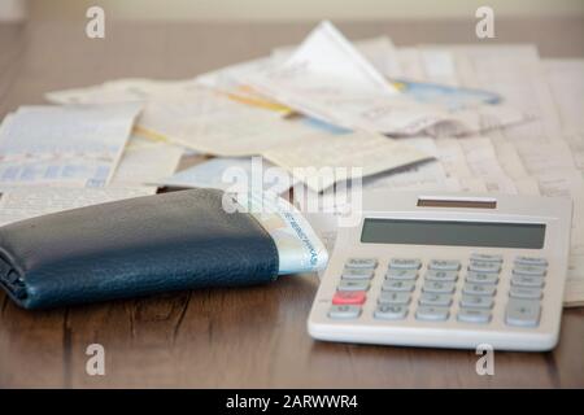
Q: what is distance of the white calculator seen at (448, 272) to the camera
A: 76.0 cm
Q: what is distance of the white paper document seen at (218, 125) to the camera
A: 109.9 cm
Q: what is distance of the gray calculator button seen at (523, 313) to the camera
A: 72.7 cm
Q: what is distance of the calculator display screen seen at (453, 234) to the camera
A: 79.9 cm
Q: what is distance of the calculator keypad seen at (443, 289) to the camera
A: 74.6 cm
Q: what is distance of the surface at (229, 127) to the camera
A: 109.1 cm
